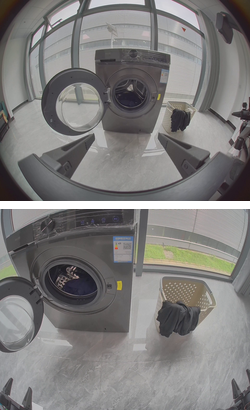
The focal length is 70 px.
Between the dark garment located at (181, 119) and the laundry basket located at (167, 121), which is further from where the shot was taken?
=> When the laundry basket located at (167, 121) and the dark garment located at (181, 119) are compared by camera distance, the farther is the laundry basket.
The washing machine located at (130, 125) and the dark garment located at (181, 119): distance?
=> distance from the washing machine located at (130, 125) to the dark garment located at (181, 119) is roughly 0.557 m
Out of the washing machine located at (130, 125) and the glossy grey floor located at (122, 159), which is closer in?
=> Comparing the washing machine located at (130, 125) and the glossy grey floor located at (122, 159), the smaller distance from the camera belongs to the glossy grey floor.
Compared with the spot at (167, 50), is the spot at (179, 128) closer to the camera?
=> Yes.
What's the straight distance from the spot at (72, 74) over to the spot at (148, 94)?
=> The actual distance between the spot at (72, 74) and the spot at (148, 94) is close to 0.554 m.
